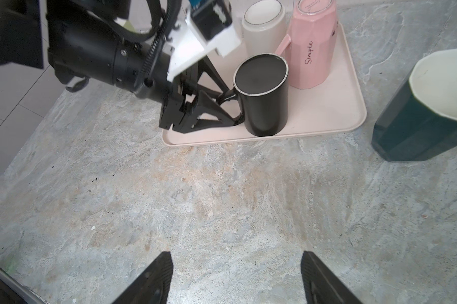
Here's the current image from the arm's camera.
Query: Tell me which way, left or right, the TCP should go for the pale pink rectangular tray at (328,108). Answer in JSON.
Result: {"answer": "right"}
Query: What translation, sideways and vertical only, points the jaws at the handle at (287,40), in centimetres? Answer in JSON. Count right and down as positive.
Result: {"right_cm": 8.1, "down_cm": -12.9}
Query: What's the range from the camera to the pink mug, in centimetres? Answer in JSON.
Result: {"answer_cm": 27.0}
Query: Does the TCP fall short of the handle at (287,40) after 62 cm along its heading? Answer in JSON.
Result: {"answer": false}
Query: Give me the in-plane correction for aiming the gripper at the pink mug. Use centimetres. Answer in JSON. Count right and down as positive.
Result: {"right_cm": 11.0, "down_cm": -12.1}
